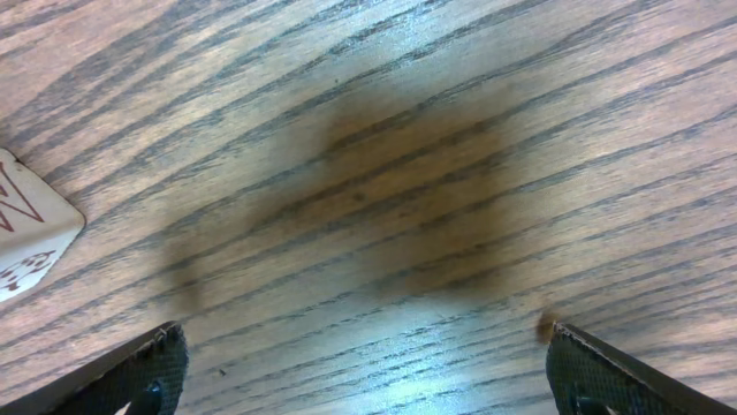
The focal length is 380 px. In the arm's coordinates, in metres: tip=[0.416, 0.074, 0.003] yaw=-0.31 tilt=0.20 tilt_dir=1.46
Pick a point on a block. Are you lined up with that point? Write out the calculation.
Block: at (42, 223)
Going straight down, the gripper lands at: (366, 320)
Error right in the picture: about -0.081 m
Error up in the picture: about 0.030 m
Picture right, in the arm's axes = (cos(yaw), sin(yaw)) = (cos(-0.31), sin(-0.31)) = (0.952, -0.305)
Picture up, in the arm's axes = (-sin(yaw), cos(yaw)) = (0.305, 0.952)
Move = error right * picture right + error up * picture up = -0.081 * (0.952, -0.305) + 0.030 * (0.305, 0.952) = (-0.068, 0.053) m
Goal = tip + move = (0.416, 0.074) + (-0.068, 0.053) = (0.348, 0.127) m
Length of the move = sqrt((-0.068)^2 + 0.053^2) = 0.086 m
Lined up (within 0.02 m)? 0.086 >= 0.02, so no
